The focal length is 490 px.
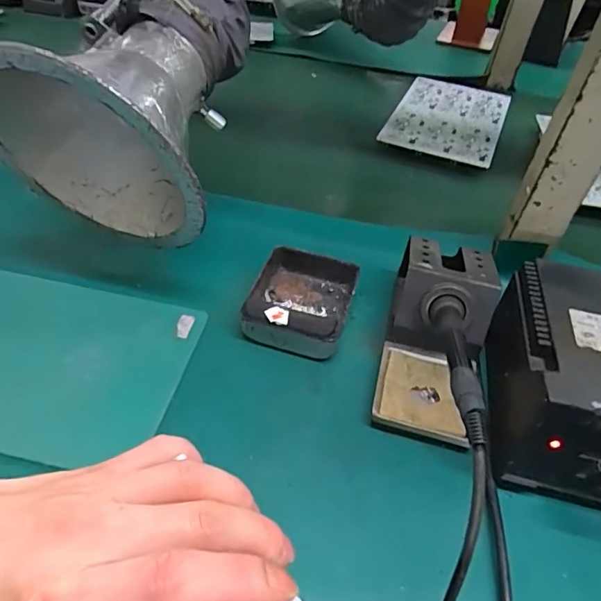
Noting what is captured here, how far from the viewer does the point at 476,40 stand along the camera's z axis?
35.39 inches

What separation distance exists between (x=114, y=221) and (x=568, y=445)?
1.212 feet

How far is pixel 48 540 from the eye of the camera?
17.2cm

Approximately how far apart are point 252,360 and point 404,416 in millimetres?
122

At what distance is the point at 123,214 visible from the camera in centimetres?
41.5

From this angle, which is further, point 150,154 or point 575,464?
point 150,154

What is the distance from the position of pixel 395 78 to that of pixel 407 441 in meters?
0.60

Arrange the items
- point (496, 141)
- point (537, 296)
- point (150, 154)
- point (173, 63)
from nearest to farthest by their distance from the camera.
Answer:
point (537, 296)
point (173, 63)
point (150, 154)
point (496, 141)

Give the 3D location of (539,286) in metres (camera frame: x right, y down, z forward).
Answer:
(0.162, -0.010, 0.334)

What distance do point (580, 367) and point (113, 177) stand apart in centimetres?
37.2

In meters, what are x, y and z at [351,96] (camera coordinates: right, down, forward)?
(0.074, -0.296, 0.715)

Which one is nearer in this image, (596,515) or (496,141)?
(596,515)

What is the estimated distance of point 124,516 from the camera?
0.18 m

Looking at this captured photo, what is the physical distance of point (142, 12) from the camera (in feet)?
1.21

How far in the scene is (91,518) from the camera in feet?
0.59

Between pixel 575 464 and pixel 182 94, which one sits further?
pixel 182 94

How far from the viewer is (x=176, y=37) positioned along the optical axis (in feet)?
1.20

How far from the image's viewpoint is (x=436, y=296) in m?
0.35

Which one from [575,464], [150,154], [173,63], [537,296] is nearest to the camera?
[575,464]

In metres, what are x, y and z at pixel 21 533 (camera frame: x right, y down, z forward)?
(-0.098, 0.082, 0.174)

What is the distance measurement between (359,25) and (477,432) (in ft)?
2.19

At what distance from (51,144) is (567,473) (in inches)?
17.38

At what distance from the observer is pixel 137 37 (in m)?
0.36
